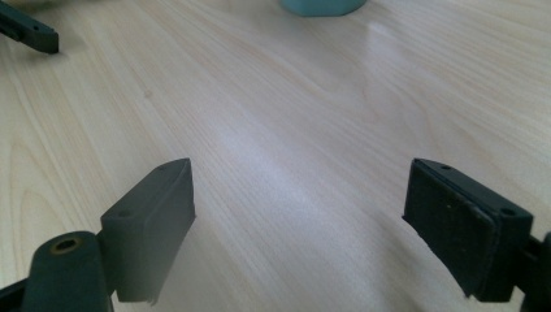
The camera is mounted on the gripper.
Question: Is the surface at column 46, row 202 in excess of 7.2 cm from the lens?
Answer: Yes.

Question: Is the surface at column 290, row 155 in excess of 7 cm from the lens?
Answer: Yes.

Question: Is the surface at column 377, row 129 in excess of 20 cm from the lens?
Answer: No.

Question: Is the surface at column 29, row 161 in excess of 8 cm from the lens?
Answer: Yes.

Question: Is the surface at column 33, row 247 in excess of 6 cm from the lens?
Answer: Yes.

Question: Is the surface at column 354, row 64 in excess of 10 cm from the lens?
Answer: Yes.

